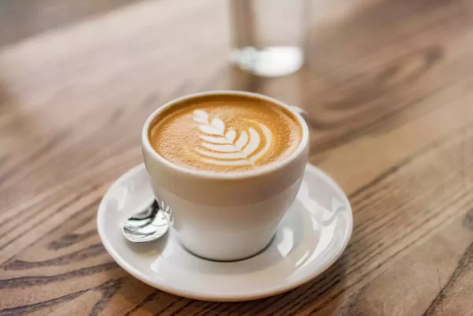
* **gripper opening for the white ceramic cup located at [226, 196] (millimetres):** 94
* **the white saucer camera range (millimetres):** 425
* **Euclidean distance the cup rim located at [233, 174] to the metal teaspoon located at [148, 223] (millimetres):** 83
* **length (the white saucer) (millimetres):** 141
